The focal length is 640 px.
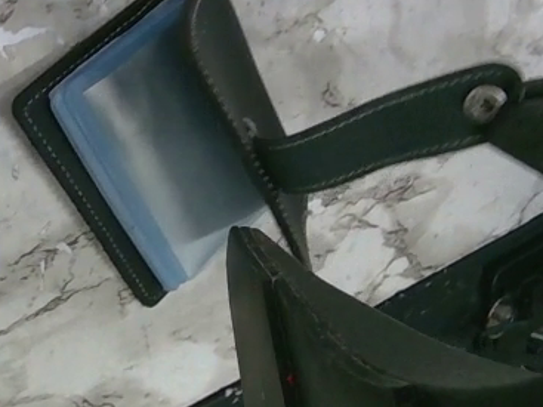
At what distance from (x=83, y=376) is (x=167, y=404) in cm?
4.9

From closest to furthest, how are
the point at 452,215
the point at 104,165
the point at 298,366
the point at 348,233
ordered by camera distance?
the point at 298,366 < the point at 104,165 < the point at 348,233 < the point at 452,215

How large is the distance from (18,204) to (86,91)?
45mm

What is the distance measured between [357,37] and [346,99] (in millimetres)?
27

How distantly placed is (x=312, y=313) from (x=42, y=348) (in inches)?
6.39

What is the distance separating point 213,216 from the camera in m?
0.242

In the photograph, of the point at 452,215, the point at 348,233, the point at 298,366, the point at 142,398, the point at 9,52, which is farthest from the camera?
the point at 452,215

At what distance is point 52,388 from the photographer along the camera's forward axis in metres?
0.236

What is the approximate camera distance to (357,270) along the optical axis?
338mm

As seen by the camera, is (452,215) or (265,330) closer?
(265,330)

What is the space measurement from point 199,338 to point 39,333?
7.7 cm

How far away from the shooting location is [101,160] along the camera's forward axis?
20.6cm

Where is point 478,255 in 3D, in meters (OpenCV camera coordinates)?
(0.119, 0.030, 0.412)

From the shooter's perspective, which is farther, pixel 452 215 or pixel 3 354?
pixel 452 215

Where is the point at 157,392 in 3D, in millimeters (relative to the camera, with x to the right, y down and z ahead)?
(-49, 81, 274)

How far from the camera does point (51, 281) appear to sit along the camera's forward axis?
0.220 metres

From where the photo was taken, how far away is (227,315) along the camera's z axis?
28.6cm

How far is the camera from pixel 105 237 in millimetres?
224

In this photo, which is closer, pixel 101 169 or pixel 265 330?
pixel 265 330

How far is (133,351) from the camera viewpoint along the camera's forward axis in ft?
0.844

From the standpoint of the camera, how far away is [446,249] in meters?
0.387

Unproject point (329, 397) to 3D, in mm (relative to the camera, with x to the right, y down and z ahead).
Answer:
(6, 23, 82)

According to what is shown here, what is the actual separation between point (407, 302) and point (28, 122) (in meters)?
0.254
